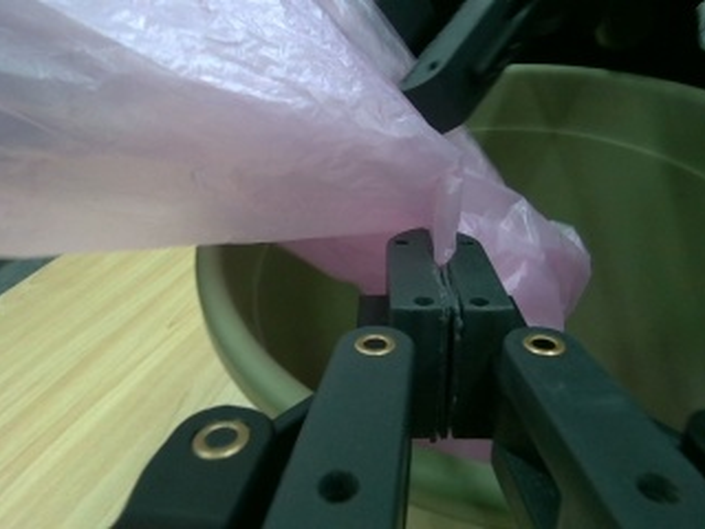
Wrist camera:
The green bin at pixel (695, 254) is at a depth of 8.1 inches.
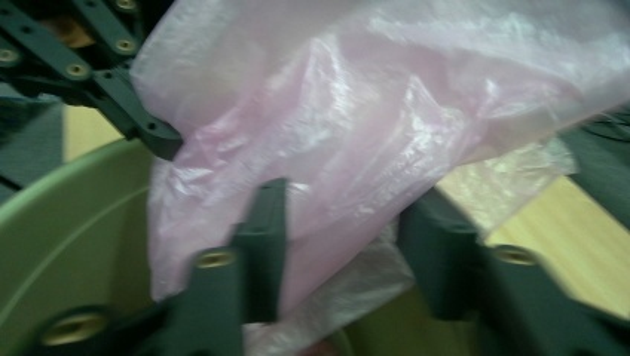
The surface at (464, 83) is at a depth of 3.9 inches.
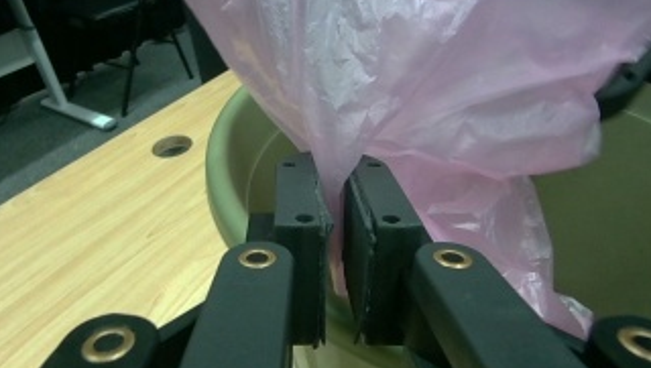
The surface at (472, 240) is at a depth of 6.1 inches.
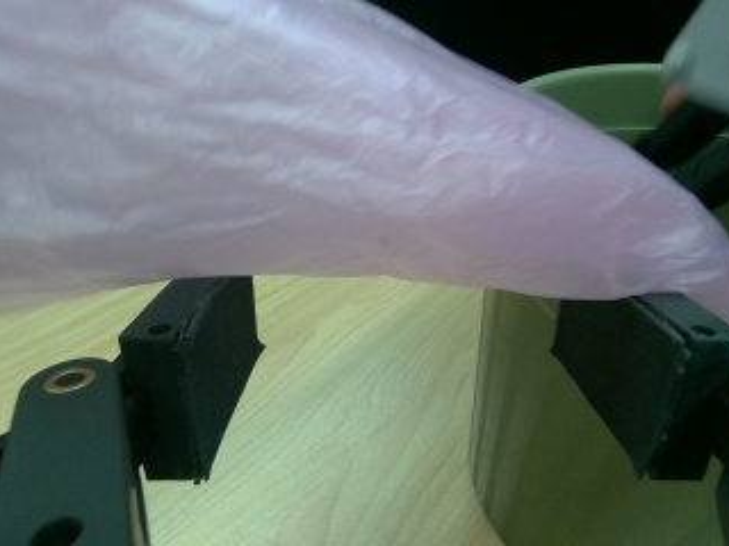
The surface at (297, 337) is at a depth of 14.5 inches.
